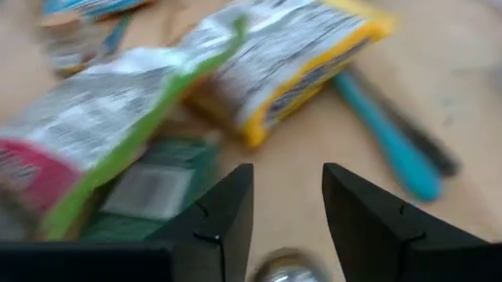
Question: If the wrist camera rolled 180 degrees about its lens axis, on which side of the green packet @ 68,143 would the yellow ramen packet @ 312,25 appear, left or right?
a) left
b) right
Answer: a

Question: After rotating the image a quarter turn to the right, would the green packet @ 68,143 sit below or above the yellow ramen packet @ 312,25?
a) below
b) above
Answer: b

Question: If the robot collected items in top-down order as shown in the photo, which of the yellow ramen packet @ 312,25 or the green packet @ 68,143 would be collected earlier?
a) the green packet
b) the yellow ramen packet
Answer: b

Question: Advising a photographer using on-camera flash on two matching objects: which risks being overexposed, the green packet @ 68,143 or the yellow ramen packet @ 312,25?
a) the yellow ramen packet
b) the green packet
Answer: b

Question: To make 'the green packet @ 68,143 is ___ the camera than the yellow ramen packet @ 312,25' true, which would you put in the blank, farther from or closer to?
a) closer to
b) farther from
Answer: a

